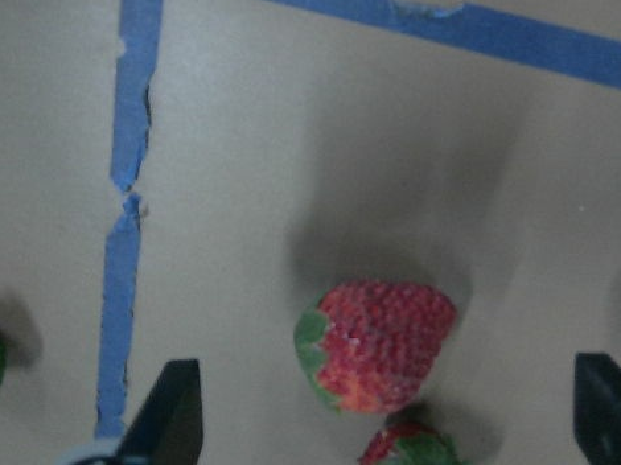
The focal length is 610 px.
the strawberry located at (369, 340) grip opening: 0.034 meters
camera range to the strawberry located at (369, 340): 0.139 meters
